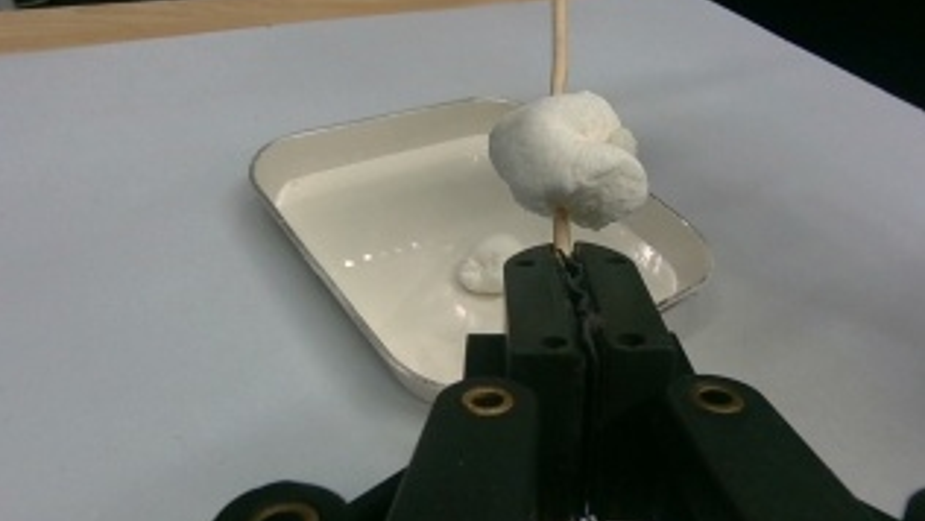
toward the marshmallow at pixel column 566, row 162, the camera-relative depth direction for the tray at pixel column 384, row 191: closer
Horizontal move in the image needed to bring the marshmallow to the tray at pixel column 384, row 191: left.
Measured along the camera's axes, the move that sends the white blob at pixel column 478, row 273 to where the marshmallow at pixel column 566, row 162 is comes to 0.8 inches to the right, 0.8 inches up and 5.2 inches back.
